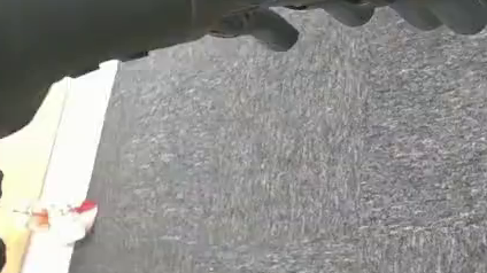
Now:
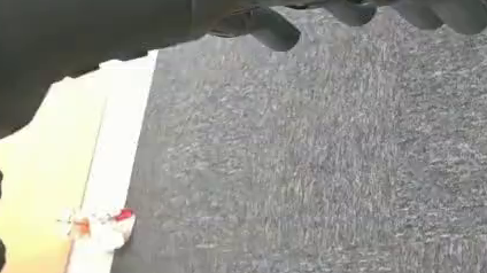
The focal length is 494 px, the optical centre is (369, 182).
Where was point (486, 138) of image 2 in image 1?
[449, 134]
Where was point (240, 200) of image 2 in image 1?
[206, 192]
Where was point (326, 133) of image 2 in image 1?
[294, 127]
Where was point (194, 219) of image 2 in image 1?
[159, 211]
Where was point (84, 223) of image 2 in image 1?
[43, 214]
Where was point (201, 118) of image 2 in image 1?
[168, 110]
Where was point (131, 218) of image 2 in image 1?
[93, 210]
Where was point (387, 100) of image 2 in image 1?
[355, 95]
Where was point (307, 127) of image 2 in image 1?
[275, 121]
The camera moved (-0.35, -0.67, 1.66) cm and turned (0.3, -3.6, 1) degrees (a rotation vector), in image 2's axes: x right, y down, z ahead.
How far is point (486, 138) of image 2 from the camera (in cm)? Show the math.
Same point in image 1: (449, 134)
Lens distortion: small
Without the rotation = (449, 134) rotated by (-0.3, 3.6, -1) degrees = (480, 134)
Parallax in x = 480 - 486 = -6 px, too small to triangulate
Estimated depth ≈ 66.5 cm
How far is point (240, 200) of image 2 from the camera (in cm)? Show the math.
Same point in image 1: (206, 192)
Lens distortion: small
Without the rotation = (206, 192) rotated by (-0.3, 3.6, -1) degrees = (240, 197)
Parallax in y = 197 - 200 = -3 px, too small to triangulate
Estimated depth ≈ 107.3 cm
